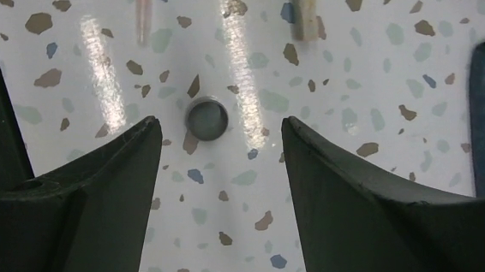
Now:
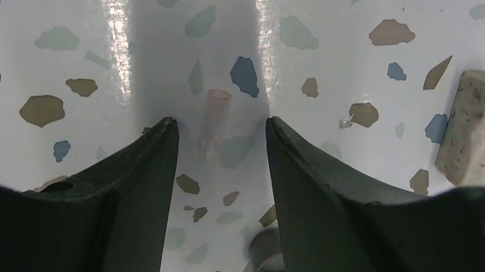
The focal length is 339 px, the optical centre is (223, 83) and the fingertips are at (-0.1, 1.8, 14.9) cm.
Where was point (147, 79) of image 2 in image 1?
out of view
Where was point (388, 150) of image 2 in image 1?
[261, 31]
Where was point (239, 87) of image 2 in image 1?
out of view
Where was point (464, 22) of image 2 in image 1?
out of view
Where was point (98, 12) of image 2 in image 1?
out of view
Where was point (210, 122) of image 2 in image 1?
[141, 19]
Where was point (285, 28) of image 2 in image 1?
out of view
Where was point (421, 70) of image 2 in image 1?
out of view
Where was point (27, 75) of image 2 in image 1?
[29, 1]
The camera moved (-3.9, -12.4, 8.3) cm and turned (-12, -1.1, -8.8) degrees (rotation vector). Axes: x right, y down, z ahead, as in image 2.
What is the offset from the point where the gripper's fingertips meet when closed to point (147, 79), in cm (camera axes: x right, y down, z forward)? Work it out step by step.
In image 1: out of view, so can't triangulate
Estimated depth ≈ 14.4 cm
Right of the camera = (x − centre x) × depth ÷ focal length = (147 − 223) × 14.4 ÷ 339 = -3.2 cm
Down from the camera = (y − centre y) × depth ÷ focal length = (79 − 83) × 14.4 ÷ 339 = -0.2 cm
Offset = (right, down, depth) − fingertips = (-3.2, -0.2, 14.4) − (-0.1, 1.8, 14.9) = (-3.1, -2.0, -0.5) cm
Between the fingers? maybe
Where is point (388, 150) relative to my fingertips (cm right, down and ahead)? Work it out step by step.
In image 1: (261, 31)
Lens distortion: small
Without the rotation = (261, 31) rotated by (12, 1.1, 8.8) degrees = (283, -38)
Shift in y = -38 − 150 = -188 px
Pixels from centre = -38 − 83 = -121 px
Depth = (focal length × move down − pixels from centre × move ahead) ÷ shift = (339 × (-12.4) − (-121) × 8.3) ÷ (-188) = (-4203.6 − (-1004.3)) ÷ (-188) = -3199.3 ÷ (-188) = 17.0 cm
Right of the camera = (x − centre x) × depth ÷ focal length = (388 − 223) × 17.0 ÷ 339 = 8.3 cm
Down from the camera = (y − centre y) × depth ÷ focal length = (150 − 83) × 17.0 ÷ 339 = 3.4 cm
Offset = (right, down, depth) − fingertips = (8.3, 3.4, 17.0) − (-0.1, 1.8, 14.9) = (8.4, 1.6, 2.1) cm
Between the fingers? no
